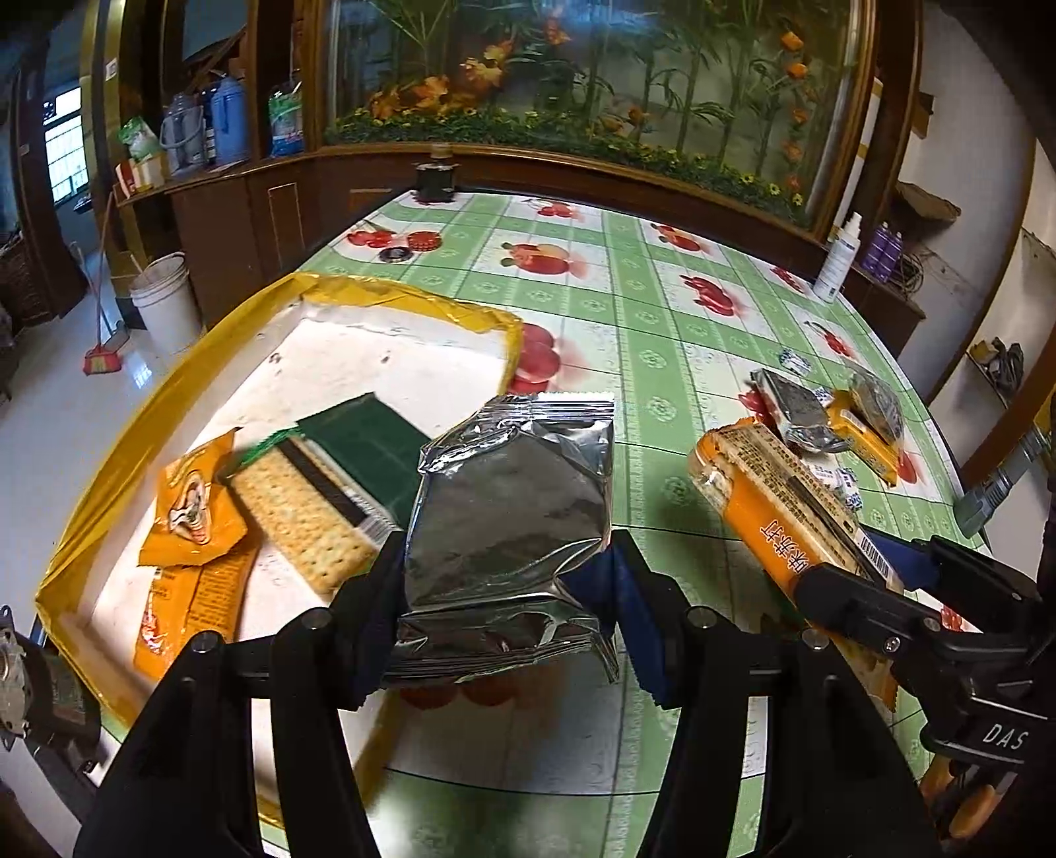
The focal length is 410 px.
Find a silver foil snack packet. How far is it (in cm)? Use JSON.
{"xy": [512, 522], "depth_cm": 11.0}
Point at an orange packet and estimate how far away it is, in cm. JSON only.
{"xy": [195, 509], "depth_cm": 15.1}
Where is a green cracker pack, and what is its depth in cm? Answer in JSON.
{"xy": [311, 509], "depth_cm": 16.9}
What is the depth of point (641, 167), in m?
1.04
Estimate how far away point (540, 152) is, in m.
1.03
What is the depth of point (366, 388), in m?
0.25
